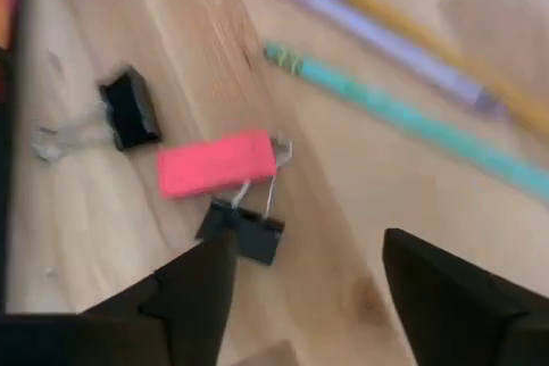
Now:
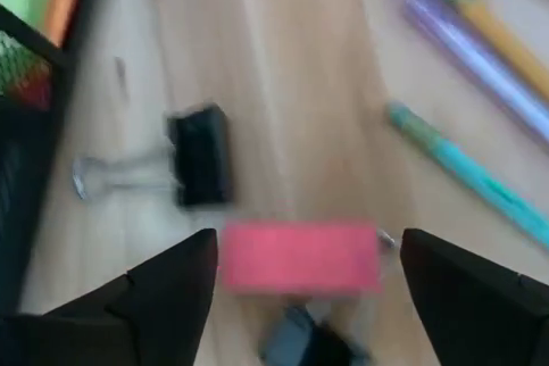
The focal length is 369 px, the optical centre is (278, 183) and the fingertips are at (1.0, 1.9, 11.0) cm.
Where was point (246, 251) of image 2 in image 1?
[173, 167]
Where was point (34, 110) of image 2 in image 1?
out of view
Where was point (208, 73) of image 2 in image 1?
[122, 47]
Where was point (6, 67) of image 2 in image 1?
out of view
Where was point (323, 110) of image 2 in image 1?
[216, 60]
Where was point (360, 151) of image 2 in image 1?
[250, 83]
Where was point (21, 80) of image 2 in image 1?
out of view
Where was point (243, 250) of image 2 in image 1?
[171, 167]
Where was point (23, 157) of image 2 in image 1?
out of view
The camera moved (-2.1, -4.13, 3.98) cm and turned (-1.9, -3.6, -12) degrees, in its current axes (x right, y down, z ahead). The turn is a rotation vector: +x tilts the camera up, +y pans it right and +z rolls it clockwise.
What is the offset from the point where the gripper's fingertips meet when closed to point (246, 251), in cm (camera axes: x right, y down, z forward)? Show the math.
Same point in image 1: (173, 167)
Lens distortion: small
Without the rotation = (173, 167) rotated by (1.9, 3.6, 12) degrees = (204, 136)
Disparity in y = 136 - 251 = -115 px
Pixels from centre = 136 - 183 = -47 px
Depth = (focal length * move down - pixels from centre * move ahead) / disparity = (369 * (-4.13) - (-47) * 3.98) / (-115) = (-1523.97 - (-187.06)) / (-115) = -1336.91 / (-115) = 11.6 cm
Right of the camera = (x - centre x) * depth / focal length = (246 - 278) * 11.6 / 369 = -1.0 cm
Down from the camera = (y - centre y) * depth / focal length = (251 - 183) * 11.6 / 369 = 2.1 cm
From the fingertips = (right, down, depth) - fingertips = (-1.0, 2.1, 11.6) - (1.0, 1.9, 11.0) = (-2.0, 0.2, 0.6) cm
Is that point where the fingertips would close? maybe
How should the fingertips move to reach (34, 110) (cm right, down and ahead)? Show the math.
Same point in image 1: out of view, so can't triangulate
Depth by eye ~ 11.8 cm
Right of the camera = (x - centre x) * depth / focal length = (34 - 278) * 11.8 / 369 = -7.8 cm
Down from the camera = (y - centre y) * depth / focal length = (110 - 183) * 11.8 / 369 = -2.3 cm
From the fingertips = (right, down, depth) - fingertips = (-7.8, -2.3, 11.8) - (1.0, 1.9, 11.0) = (-8.8, -4.2, 0.8) cm
Is that point where the fingertips would close? no
